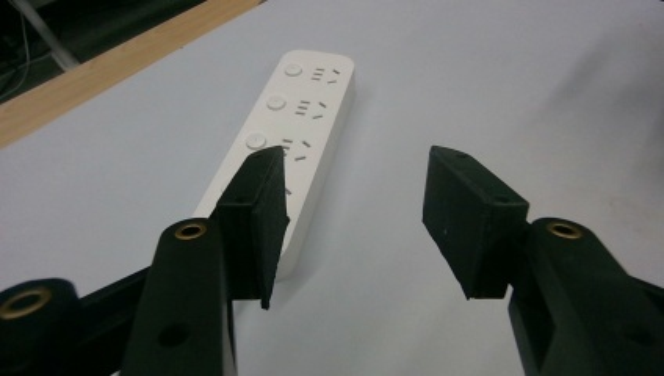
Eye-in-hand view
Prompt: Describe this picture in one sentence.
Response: Two black gripper fingers are held open above a pale surface, with a white power strip lying behind the left finger and a wooden edge in the upper left corner.

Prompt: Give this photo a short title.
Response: Open gripper near a power strip

Prompt: Quick one: depth of the spot at (46, 46), in cm?
Response: 152.1 cm

Prompt: Is it more than 34 cm from the camera to the strip located at (293, 133)? (yes/no)
Response: no

Prompt: From where this photo was taken, how far away is the spot at (633, 201), in cm?
Response: 24.5 cm

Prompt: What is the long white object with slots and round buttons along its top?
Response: A power strip

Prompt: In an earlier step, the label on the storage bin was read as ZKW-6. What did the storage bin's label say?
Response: ZKW-6

